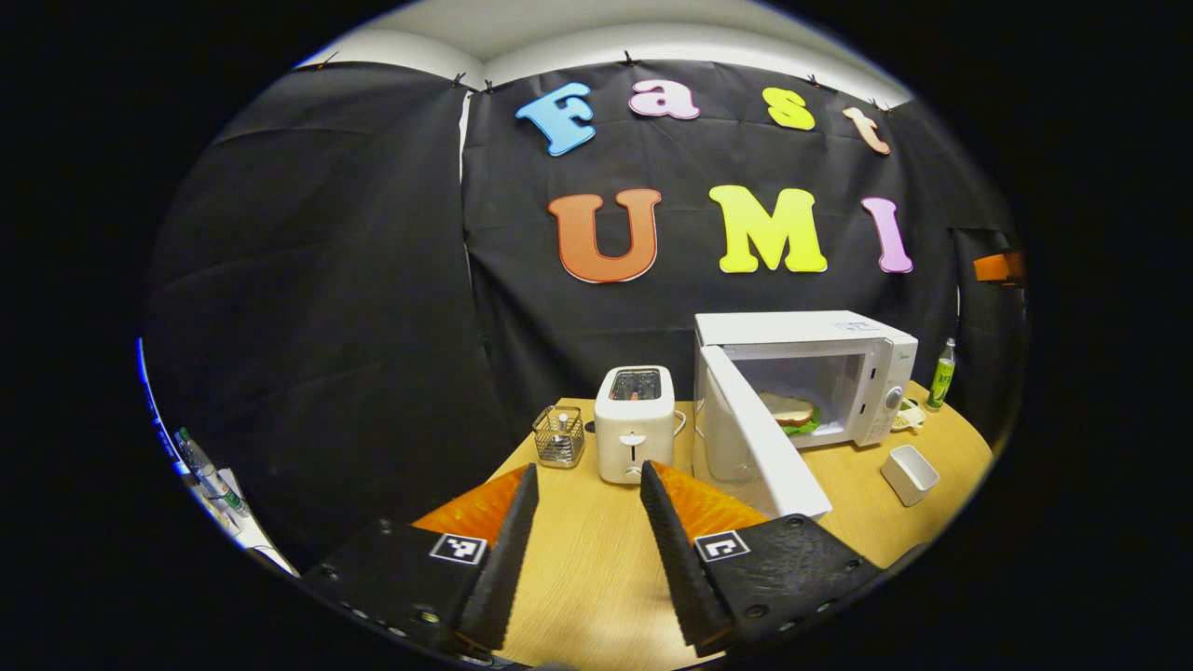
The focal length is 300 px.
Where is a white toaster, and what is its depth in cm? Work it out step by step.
Position in the image: (636, 421)
Edges: (594, 427), (674, 423)
Apparent span = √((674 − 594)² + (427 − 423)²) = 80 px
Physical span ≈ 11.0 cm
Distance = focal length × physical span ÷ apparent span = 300 × 11.0 ÷ 80 = 41.2 cm
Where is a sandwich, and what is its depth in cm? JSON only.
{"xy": [790, 412], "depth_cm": 41.1}
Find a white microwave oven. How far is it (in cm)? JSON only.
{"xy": [811, 327], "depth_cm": 41.3}
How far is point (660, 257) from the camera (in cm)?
72.1
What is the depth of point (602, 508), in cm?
36.9
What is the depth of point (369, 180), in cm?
47.5
